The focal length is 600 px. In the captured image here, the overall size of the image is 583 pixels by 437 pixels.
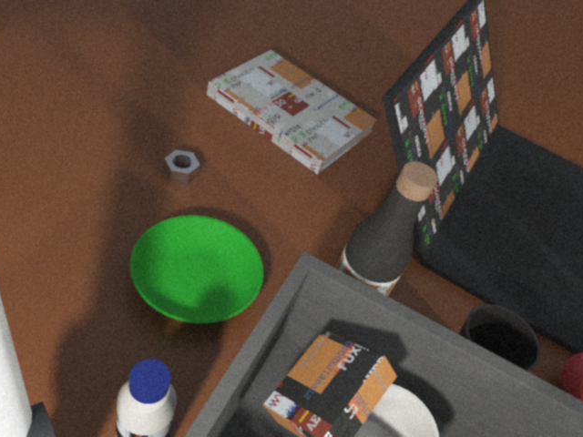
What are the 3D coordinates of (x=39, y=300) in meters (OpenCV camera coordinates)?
(-0.255, 0.083, 0.599)

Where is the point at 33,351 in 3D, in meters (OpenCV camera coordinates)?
(-0.245, 0.127, 0.563)

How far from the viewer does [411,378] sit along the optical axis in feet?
1.94

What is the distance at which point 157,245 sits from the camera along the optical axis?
0.66 meters

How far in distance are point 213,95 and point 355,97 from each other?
0.767ft

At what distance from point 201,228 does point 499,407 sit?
36.1 cm

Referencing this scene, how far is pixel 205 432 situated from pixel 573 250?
1.963 ft

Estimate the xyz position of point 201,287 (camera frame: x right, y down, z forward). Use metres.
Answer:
(-0.098, 0.075, 0.651)

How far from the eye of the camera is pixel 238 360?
1.556 ft

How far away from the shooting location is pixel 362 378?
491 mm

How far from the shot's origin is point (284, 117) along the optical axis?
845mm

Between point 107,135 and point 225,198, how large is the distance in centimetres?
18.1

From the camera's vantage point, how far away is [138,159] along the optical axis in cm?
76.0

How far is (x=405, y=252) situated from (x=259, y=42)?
0.58 m

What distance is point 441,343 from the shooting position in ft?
1.77

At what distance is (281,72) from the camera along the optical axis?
0.92 m

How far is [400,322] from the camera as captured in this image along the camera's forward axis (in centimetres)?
54.7

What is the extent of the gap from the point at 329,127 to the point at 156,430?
1.689ft
